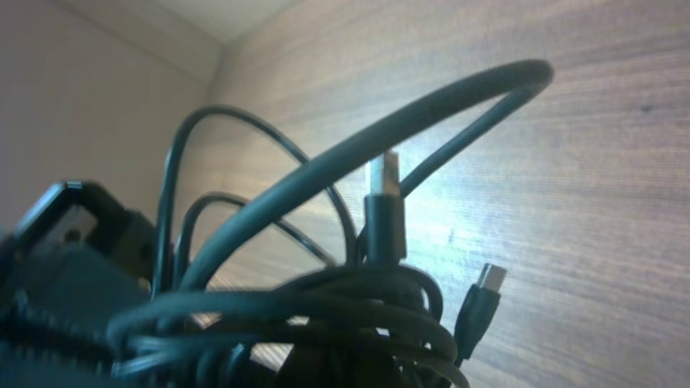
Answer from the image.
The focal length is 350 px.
### What depth would a depth sensor at the camera report for pixel <197, 46>? Give it in millimetres. Tell me briefly.
Approximately 828 mm.

### What depth would a depth sensor at the camera report for pixel <651, 354>? Give it in millimetres. Tell me briefly.
Approximately 193 mm.

### What depth would a depth sensor at the camera report for pixel <606, 355>? Give it in millimetres. Tell me briefly.
Approximately 206 mm.

### What depth would a depth sensor at the camera report for pixel <540, 281>? Give it in millimetres. Tell me briefly.
Approximately 241 mm.

### What depth would a depth sensor at the camera report for pixel <297, 368>? Give it in millimetres. Tell me briefly.
Approximately 61 mm.

### What depth would a depth sensor at the camera report for pixel <94, 114>? Give it in millimetres. Tell me briefly.
Approximately 710 mm.

### How much is the distance from pixel <317, 248> to pixel <651, 354>? Give it in millimetres. Tell me briefly.
I get 284 mm.

